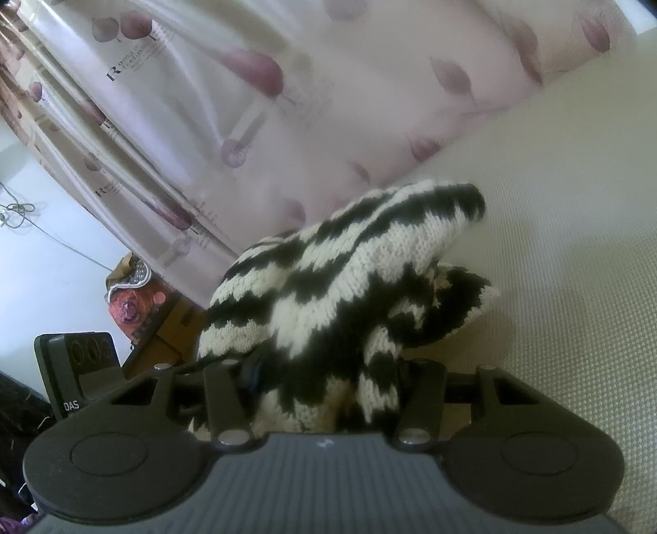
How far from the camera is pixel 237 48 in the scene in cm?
44.3

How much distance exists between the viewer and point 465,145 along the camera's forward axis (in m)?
0.457

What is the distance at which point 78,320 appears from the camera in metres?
1.216

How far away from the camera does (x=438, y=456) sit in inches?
1.97

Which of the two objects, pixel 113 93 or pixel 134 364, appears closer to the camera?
pixel 113 93

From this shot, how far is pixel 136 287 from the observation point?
111.2 centimetres

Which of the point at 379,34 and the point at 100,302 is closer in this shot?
the point at 379,34

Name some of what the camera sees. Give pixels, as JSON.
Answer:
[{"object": "striped knit", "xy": [337, 288]}]

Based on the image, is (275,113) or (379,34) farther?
(275,113)

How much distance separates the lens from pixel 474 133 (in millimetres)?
460

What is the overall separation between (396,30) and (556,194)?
40.0cm

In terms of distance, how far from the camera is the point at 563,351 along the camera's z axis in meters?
0.133

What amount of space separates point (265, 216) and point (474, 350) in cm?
72.4

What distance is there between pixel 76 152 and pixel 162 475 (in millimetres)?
1443

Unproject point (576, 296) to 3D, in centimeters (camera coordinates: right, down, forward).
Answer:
(15.9, 1.5, 14.4)

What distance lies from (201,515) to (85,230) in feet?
6.173

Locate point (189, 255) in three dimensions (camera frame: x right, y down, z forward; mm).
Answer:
(-544, -67, 1147)

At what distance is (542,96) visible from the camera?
335mm
